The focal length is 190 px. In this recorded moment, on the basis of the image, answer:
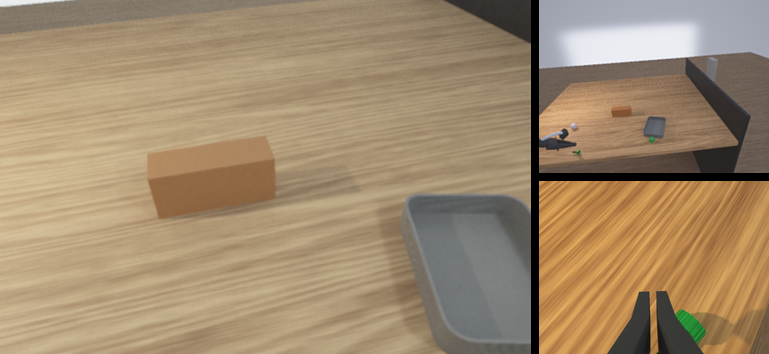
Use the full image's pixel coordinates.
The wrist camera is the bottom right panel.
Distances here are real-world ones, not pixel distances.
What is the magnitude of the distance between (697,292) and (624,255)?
73 mm

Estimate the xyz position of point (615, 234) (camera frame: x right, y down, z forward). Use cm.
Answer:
(-3.8, -3.3, 18.4)

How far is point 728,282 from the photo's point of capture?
0.158 meters

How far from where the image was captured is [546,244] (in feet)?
0.589

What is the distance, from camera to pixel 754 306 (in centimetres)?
14.8

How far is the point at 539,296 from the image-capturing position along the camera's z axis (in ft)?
0.510

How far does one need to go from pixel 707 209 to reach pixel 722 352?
137 millimetres

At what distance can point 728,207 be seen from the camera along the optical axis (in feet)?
0.645

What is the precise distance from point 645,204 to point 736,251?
105 millimetres

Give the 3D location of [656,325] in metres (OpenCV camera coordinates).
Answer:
(0.002, 0.044, 0.143)

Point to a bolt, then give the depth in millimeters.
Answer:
(690, 326), 120 millimeters

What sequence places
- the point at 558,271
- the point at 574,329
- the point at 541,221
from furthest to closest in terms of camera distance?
the point at 541,221
the point at 558,271
the point at 574,329

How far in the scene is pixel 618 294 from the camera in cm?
15.5

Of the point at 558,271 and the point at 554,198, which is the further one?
the point at 554,198

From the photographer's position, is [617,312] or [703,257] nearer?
[617,312]

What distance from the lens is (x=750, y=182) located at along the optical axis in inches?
8.41

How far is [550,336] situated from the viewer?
0.141 metres

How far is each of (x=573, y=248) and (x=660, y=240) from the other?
0.272 feet
